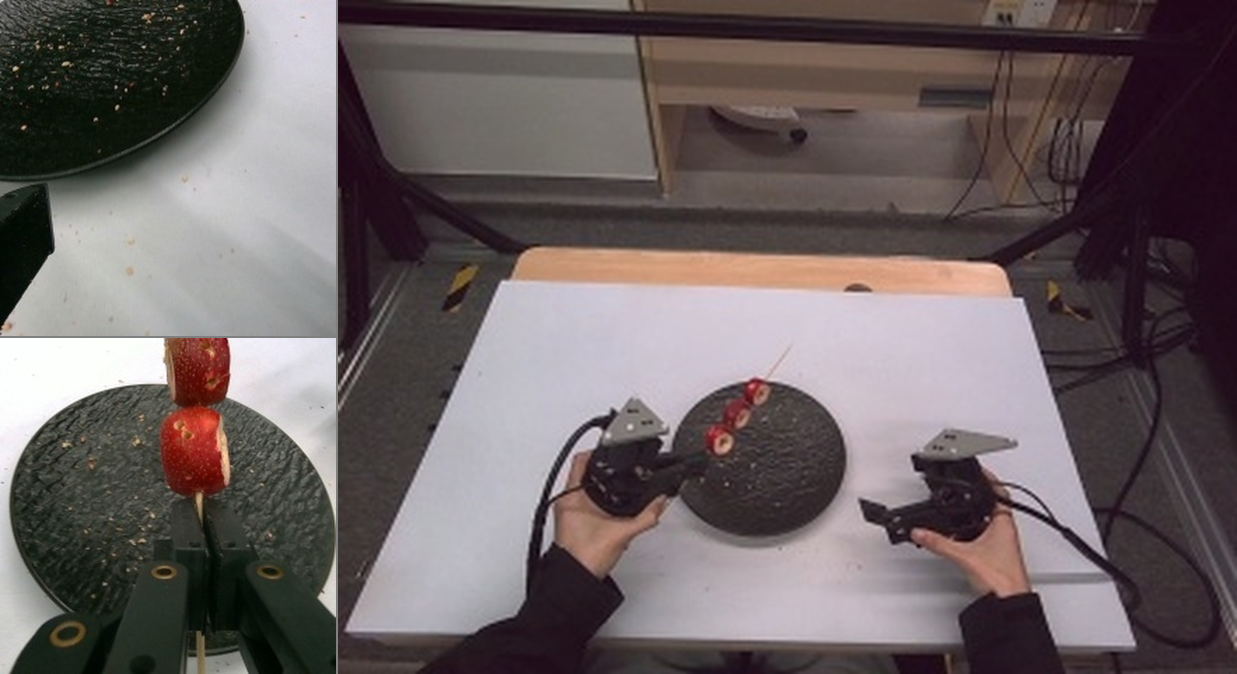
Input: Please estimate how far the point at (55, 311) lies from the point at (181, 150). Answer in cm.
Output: 9.4 cm
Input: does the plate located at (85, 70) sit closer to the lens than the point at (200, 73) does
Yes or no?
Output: No
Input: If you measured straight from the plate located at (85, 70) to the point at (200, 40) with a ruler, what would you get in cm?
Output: 7.6 cm
